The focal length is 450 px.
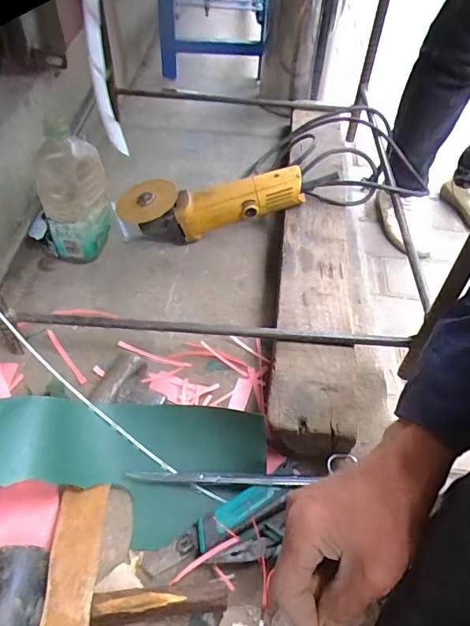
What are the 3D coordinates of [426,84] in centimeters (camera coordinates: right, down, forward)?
(35.2, -42.0, 83.2)

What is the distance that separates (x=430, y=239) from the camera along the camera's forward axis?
1091 millimetres

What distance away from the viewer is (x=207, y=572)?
0.437m

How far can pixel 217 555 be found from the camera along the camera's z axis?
43.9 cm

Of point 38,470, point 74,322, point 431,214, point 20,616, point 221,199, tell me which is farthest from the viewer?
point 431,214

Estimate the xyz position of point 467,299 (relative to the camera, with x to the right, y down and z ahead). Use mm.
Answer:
(169, -9, 329)

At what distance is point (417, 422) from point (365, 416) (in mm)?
263

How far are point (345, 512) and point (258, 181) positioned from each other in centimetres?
53.1

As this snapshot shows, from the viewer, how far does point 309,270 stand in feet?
2.095

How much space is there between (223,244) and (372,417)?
0.360 meters

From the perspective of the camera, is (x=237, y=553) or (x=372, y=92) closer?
(x=237, y=553)

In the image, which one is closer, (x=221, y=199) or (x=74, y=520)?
(x=74, y=520)

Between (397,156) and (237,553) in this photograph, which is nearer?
(237,553)

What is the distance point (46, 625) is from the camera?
37.1 cm

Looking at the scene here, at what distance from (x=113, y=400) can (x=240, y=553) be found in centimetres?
21.2

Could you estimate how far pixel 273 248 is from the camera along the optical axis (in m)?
0.739

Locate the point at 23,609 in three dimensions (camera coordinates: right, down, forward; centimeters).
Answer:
(-17.7, 24.7, 37.8)

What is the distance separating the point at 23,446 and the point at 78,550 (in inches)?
4.35

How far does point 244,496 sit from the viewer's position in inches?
18.58

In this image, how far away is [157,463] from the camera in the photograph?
49.1 cm

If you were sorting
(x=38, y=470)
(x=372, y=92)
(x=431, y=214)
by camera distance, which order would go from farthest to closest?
(x=431, y=214), (x=372, y=92), (x=38, y=470)

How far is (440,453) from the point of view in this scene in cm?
27.9

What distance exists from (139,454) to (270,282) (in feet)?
1.069
